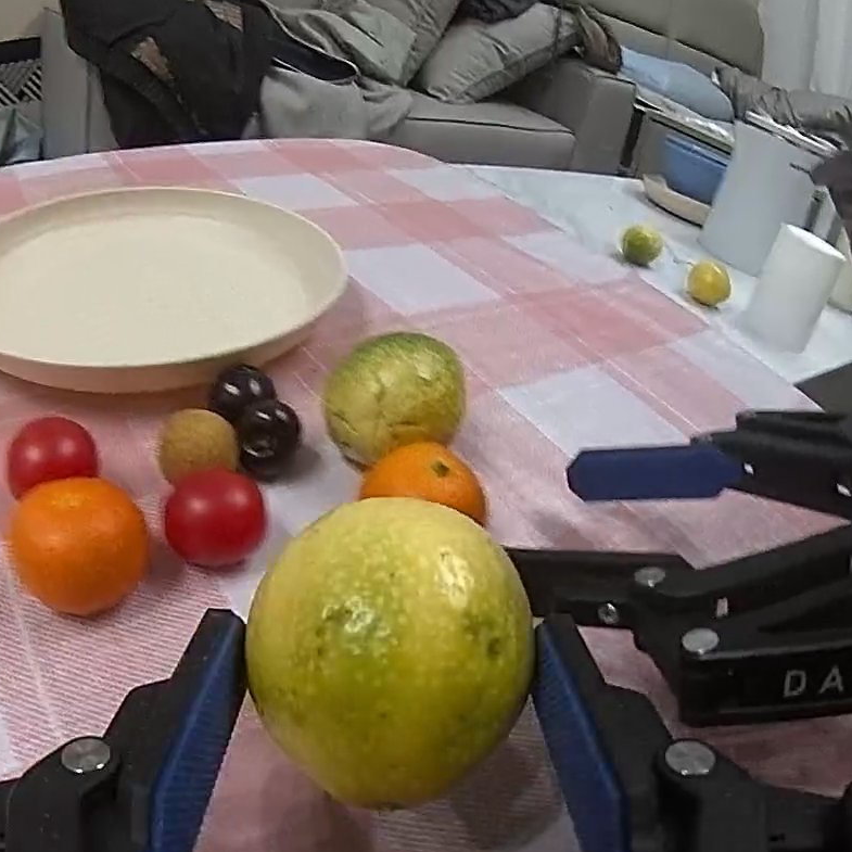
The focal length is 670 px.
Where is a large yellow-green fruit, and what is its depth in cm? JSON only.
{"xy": [390, 627], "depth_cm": 9.8}
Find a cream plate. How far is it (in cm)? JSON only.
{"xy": [112, 290], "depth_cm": 30.5}
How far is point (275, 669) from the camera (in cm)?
10.3
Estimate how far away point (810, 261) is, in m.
0.58
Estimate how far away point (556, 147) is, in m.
1.44
